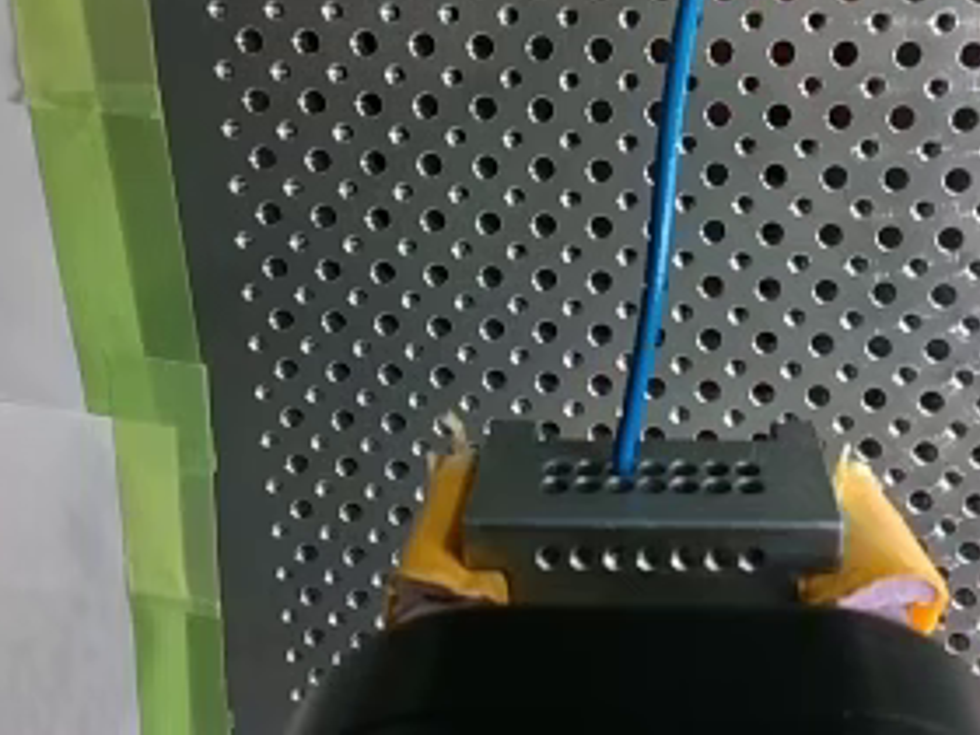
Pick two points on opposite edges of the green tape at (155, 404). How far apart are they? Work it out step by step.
True span ~ 5.0 cm
Edge pixels: (68, 321), (190, 303)
Apparent span = sqrt((190 - 68)**2 + (321 - 303)**2) = 123 px
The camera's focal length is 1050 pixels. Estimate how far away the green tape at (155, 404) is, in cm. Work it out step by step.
Depth = focal length * true span / apparent span = 1050 * 5.0 / 123 = 42.7 cm
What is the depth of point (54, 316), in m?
0.40
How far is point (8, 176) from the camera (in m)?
0.39
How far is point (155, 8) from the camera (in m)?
0.36
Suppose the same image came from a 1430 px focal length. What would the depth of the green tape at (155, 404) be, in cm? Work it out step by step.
Depth = focal length * true span / apparent span = 1430 * 5.0 / 123 = 58.1 cm
